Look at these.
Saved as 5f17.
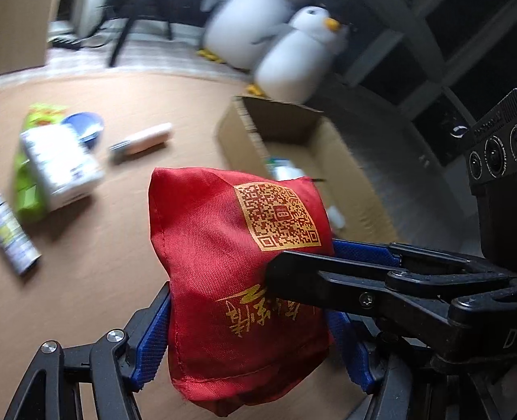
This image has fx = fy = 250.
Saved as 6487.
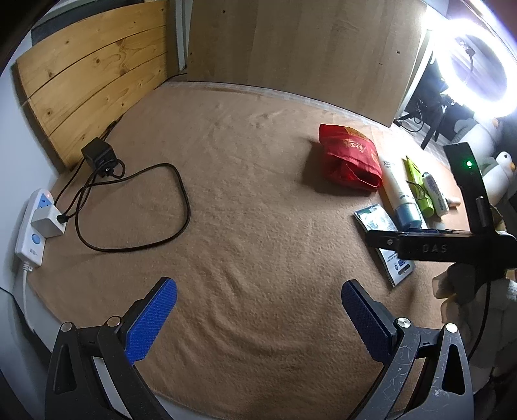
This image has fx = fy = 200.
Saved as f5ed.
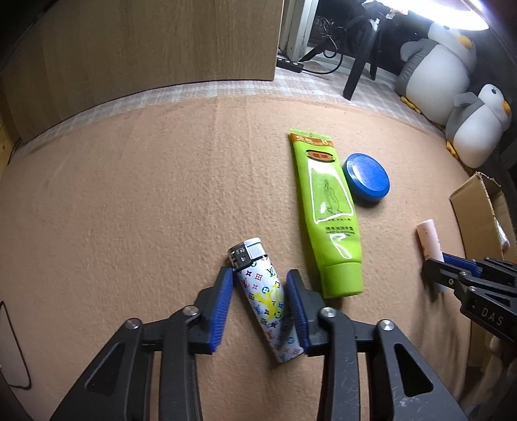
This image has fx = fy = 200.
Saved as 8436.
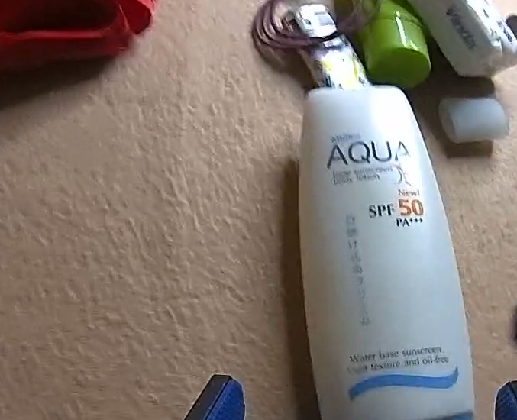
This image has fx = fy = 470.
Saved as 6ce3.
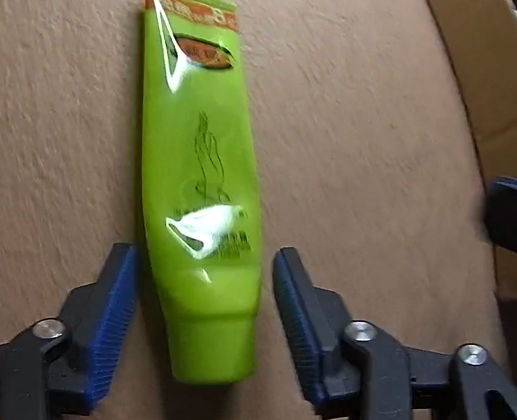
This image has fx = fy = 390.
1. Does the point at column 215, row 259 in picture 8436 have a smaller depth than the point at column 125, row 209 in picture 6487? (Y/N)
Y.
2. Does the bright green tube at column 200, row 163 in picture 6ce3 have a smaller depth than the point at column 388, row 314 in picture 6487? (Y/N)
N.
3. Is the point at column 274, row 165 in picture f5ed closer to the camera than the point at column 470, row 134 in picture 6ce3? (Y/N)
Y.
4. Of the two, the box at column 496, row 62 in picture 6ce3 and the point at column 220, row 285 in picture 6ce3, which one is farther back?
box at column 496, row 62 in picture 6ce3
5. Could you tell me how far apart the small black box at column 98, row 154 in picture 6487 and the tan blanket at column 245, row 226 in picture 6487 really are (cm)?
24.1
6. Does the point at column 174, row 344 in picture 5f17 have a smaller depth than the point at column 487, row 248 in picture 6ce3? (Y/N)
Y.
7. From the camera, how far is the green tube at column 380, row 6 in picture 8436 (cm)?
18.8
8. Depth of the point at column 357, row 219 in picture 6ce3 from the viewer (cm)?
16.9
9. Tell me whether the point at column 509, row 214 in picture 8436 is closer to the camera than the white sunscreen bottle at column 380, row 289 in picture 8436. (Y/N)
N.
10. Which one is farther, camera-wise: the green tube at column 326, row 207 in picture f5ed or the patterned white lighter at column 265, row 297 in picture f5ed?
green tube
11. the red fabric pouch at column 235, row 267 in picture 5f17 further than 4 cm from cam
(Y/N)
Y.
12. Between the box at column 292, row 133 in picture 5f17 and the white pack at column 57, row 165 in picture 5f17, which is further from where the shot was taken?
box
